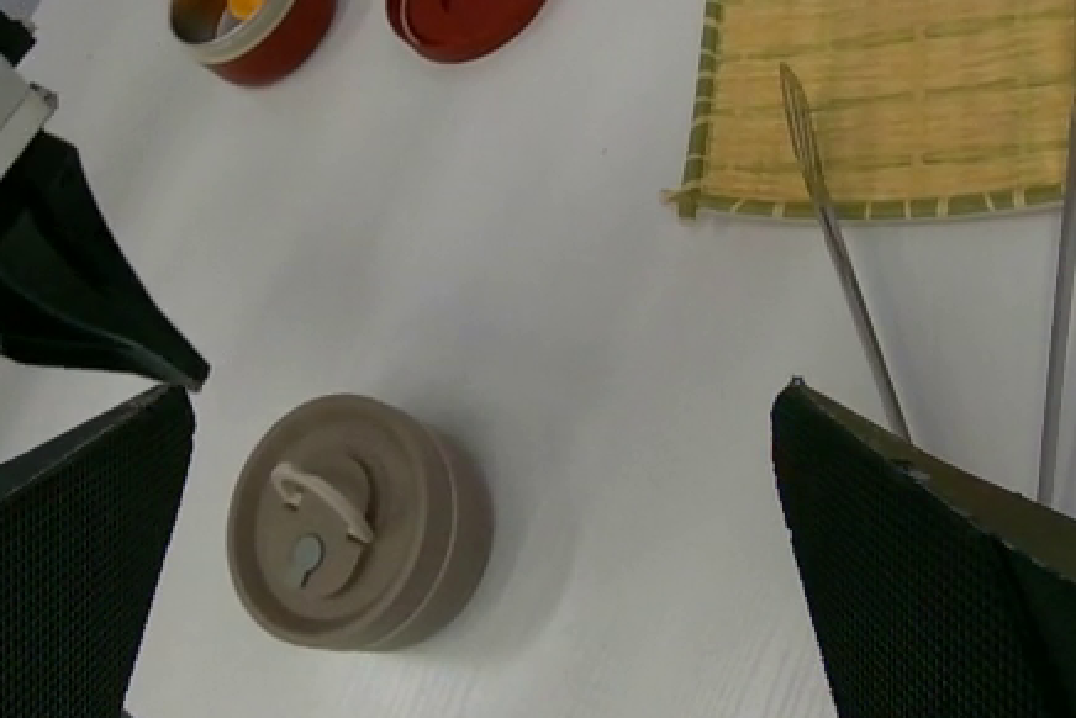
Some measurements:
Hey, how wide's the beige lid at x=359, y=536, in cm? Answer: The beige lid at x=359, y=536: about 12.7 cm.
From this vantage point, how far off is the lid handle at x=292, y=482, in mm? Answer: About 461 mm.
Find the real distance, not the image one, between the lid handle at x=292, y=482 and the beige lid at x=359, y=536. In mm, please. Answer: I get 50 mm.
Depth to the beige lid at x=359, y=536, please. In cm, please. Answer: I'd estimate 43.2 cm.
